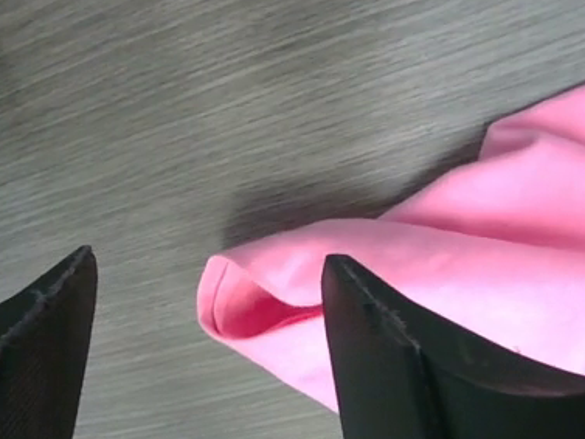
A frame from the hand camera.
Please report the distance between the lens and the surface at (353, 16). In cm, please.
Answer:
22.5cm
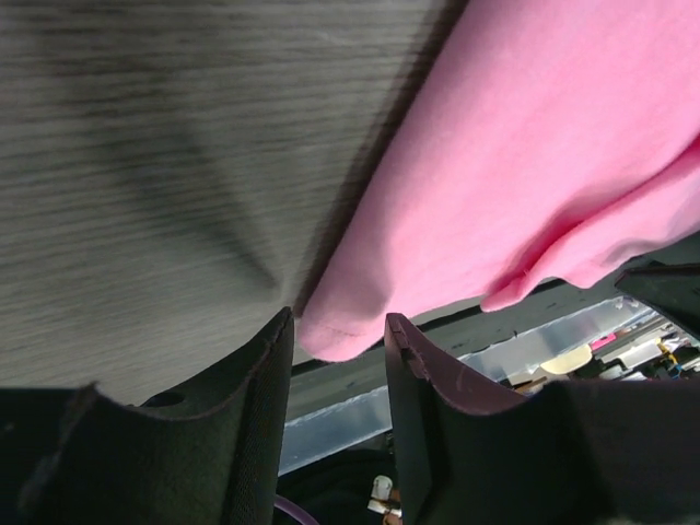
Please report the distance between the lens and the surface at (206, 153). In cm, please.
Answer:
8.6cm
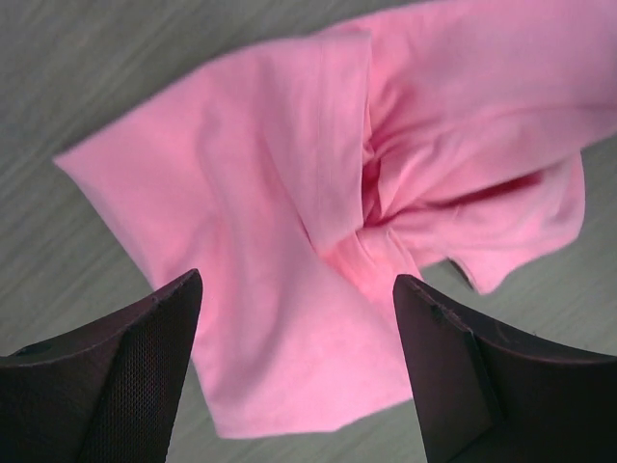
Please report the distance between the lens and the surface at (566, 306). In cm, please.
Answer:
31.0cm
